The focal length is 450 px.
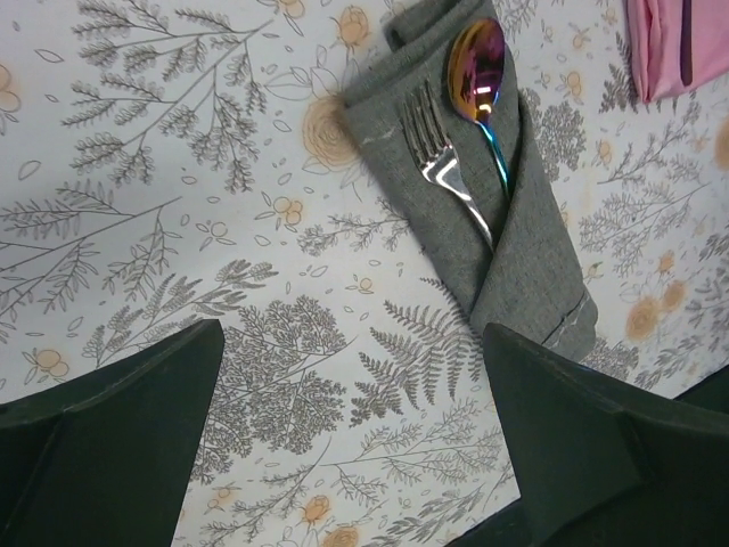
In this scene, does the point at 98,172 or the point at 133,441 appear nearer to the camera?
the point at 133,441

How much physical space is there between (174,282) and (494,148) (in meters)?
0.197

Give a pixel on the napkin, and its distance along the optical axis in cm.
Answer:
[501, 245], 27.9 cm

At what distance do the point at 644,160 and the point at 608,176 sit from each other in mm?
39

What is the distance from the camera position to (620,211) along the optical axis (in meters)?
0.353

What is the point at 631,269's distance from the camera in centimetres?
37.4

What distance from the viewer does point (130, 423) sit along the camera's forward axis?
90 millimetres

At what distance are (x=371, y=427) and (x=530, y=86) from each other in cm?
25.3

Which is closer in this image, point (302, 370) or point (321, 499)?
point (302, 370)

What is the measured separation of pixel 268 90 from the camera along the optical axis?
0.764 ft

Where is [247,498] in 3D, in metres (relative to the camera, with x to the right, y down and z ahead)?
(-0.069, 0.141, 0.284)

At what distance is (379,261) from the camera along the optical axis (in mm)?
281

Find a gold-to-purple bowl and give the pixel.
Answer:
(477,66)

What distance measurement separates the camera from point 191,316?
245 millimetres

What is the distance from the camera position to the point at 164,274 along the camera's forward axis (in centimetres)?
23.4

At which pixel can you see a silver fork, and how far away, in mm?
[431, 148], 255 mm

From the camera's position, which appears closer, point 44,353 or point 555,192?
point 44,353

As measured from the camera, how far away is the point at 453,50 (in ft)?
0.744

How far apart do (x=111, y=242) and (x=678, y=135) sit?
42.0 cm

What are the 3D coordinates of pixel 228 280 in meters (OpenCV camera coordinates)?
(-0.071, 0.002, 0.248)
